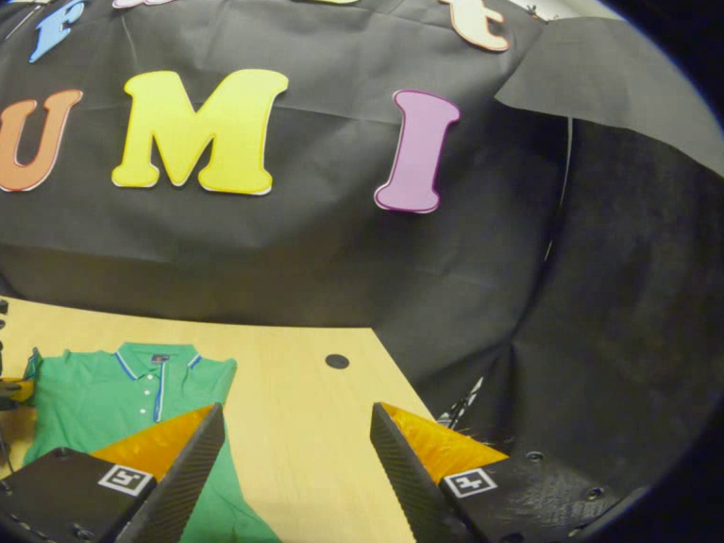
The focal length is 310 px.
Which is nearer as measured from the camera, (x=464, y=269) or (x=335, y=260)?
(x=335, y=260)

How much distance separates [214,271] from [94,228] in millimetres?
310

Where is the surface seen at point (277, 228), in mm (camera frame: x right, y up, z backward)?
(-175, 104, -607)

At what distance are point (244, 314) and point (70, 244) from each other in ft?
1.57

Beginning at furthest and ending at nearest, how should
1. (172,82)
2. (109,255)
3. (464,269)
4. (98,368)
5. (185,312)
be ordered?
(464,269)
(185,312)
(109,255)
(172,82)
(98,368)

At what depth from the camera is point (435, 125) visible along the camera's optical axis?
0.62 meters

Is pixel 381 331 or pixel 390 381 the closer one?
pixel 390 381

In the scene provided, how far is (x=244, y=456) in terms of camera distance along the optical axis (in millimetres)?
331

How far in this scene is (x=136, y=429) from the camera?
285mm

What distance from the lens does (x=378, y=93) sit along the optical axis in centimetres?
57.5

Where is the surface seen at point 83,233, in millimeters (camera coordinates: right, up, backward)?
(-599, 103, -446)

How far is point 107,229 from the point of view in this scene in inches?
18.51

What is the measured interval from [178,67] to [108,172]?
0.31 metres

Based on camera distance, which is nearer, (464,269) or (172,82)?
(172,82)

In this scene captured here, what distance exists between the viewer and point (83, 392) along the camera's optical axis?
290 millimetres

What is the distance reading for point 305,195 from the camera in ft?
1.97

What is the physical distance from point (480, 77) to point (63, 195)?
43.20 inches

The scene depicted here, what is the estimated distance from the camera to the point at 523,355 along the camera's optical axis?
2.491ft

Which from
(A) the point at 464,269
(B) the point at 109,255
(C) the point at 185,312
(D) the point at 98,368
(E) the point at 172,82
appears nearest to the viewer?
(D) the point at 98,368

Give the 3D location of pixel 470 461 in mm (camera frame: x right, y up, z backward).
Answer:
(44, -75, -83)

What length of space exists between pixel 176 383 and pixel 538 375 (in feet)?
2.83

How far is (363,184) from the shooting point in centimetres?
63.0

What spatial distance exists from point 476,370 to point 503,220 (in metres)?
0.51
